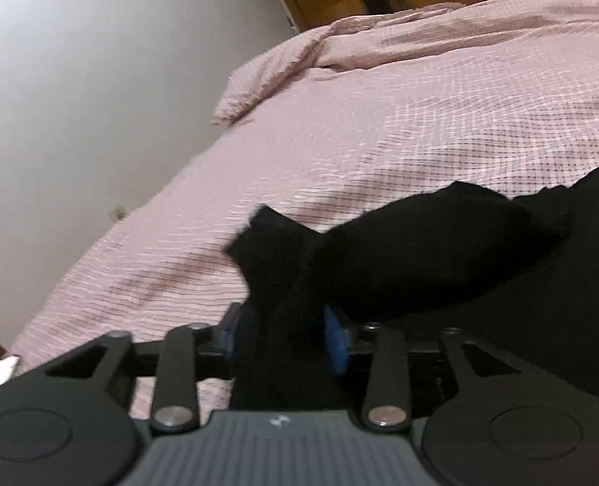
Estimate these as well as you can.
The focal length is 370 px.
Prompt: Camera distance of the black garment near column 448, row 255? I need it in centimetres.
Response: about 15.4 cm

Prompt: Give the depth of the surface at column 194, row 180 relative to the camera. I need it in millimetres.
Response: about 654 mm

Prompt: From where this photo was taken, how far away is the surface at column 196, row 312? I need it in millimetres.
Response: about 315 mm

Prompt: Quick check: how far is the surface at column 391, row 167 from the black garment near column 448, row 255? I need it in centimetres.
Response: about 20.7 cm

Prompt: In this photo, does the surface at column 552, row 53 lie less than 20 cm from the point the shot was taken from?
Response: no

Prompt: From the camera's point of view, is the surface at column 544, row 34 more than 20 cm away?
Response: yes

